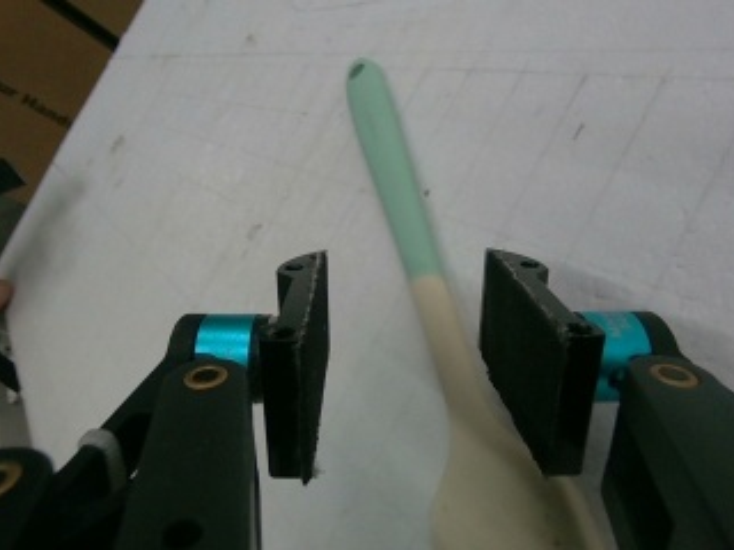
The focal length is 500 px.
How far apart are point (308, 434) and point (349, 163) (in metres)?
0.120

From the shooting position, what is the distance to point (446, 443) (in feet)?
0.379

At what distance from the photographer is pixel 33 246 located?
0.426 m

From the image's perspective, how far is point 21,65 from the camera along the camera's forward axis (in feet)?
5.189

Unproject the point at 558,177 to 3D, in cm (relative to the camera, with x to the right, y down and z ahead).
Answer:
(4.7, -2.4, 12.3)

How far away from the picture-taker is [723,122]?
0.338 feet

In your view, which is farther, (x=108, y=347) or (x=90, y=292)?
(x=90, y=292)

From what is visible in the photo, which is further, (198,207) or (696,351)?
(198,207)

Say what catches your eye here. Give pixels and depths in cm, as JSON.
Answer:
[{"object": "spatula", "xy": [420, 285], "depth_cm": 13.6}]

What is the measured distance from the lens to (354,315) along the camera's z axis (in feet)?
0.490

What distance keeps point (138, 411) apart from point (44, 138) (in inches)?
79.42

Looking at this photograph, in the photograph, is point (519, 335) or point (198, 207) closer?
point (519, 335)

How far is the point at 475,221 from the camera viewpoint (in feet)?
0.439

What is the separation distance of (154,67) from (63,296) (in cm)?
19.4

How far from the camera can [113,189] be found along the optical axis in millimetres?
340

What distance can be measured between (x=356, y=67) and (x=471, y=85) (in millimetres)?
61

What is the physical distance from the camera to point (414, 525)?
113mm

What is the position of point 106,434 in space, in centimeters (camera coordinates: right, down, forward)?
(-3.4, 2.1, 6.4)
